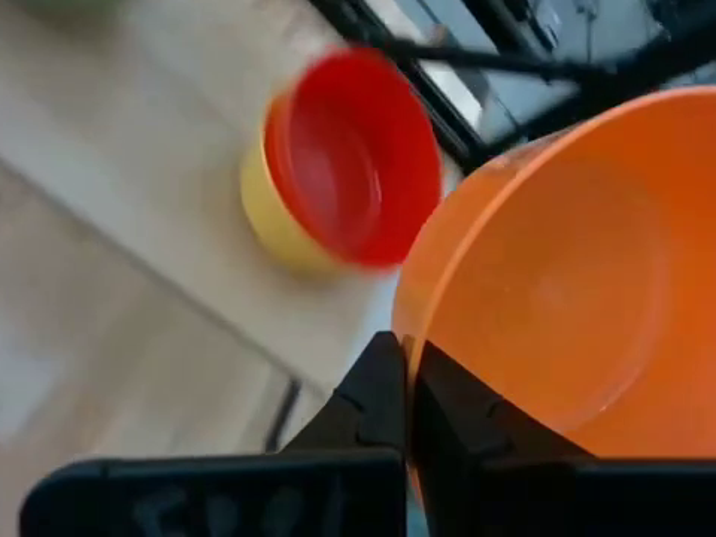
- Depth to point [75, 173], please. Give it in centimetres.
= 22.3
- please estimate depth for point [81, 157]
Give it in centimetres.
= 22.4
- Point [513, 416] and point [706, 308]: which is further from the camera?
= point [706, 308]
